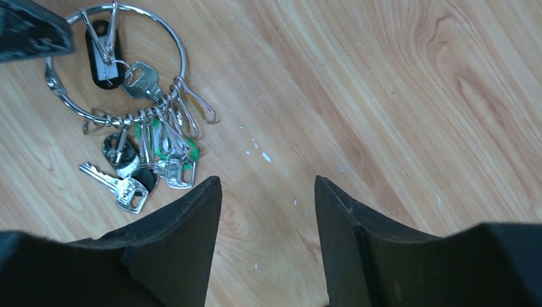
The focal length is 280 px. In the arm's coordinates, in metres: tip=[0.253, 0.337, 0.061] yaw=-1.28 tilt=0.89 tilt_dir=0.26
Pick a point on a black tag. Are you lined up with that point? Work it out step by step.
Black tag: pixel (108, 75)
Where the gripper would land if lowered vertically: (258, 177)
Gap right in the picture ≈ -0.102 m
Gap up in the picture ≈ 0.071 m
Picture right, in the arm's axes = (cos(yaw), sin(yaw)) = (cos(-1.28), sin(-1.28)) = (0.287, -0.958)
Picture up, in the arm's axes = (-sin(yaw), cos(yaw)) = (0.958, 0.287)
Move = gap right · picture right + gap up · picture up = -0.102 · (0.287, -0.958) + 0.071 · (0.958, 0.287) = (0.039, 0.118) m
Goal = tip + move = (0.253, 0.337) + (0.039, 0.118) = (0.292, 0.455) m
Distance to move = √(0.039² + 0.118²) = 0.124 m
Lined up (within 0.02 m)? 0.124 ≥ 0.02, so no
